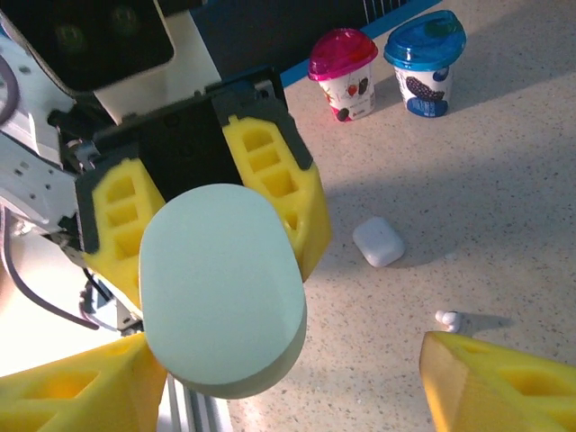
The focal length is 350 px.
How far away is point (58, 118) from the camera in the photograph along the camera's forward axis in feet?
0.831

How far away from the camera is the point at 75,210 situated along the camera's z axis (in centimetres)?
40.5

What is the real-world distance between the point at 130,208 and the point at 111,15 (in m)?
0.062

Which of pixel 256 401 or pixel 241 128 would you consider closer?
pixel 241 128

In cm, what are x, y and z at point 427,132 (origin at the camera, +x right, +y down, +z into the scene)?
(19.2, -12.1, 48.7)

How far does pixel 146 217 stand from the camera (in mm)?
119

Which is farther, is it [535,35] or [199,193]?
[535,35]

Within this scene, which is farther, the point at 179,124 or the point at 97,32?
the point at 179,124

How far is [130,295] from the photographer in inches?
4.14

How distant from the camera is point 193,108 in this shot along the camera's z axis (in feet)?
0.488

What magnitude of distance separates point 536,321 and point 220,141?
0.322 meters

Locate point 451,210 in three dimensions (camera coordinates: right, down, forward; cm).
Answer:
(18.8, -1.1, 40.7)

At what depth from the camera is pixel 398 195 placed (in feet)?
1.455

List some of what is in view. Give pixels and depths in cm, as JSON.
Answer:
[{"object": "worktop", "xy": [504, 180], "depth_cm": 40.4}, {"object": "closed white case", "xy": [378, 241], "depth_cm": 39.1}, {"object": "blue-lidded cup", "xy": [425, 63], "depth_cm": 42.5}, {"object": "pink-lidded cup", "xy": [345, 74], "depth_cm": 47.7}, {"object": "mint charging case", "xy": [220, 288], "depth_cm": 8.7}]

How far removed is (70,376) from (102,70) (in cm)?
10.0

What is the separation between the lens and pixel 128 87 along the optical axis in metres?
0.149

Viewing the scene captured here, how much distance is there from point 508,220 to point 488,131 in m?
0.140

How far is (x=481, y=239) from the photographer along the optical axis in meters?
0.374
